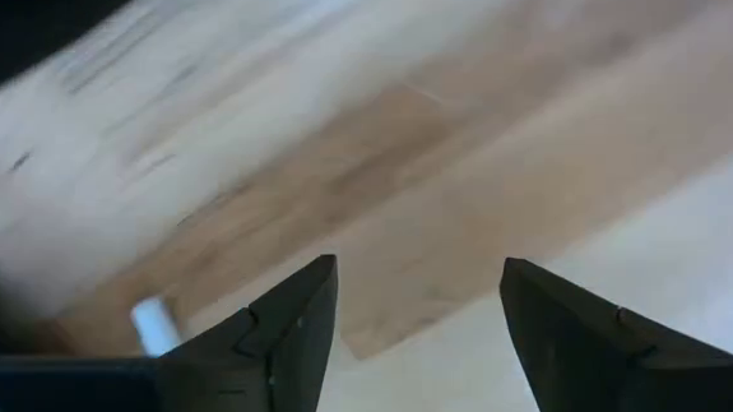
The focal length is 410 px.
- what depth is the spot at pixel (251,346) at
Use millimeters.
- 62 mm
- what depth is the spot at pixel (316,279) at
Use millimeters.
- 89 mm
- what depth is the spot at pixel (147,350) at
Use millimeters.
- 137 mm
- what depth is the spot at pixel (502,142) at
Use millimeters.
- 118 mm
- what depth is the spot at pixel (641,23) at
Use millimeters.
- 108 mm
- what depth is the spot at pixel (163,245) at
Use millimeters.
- 129 mm
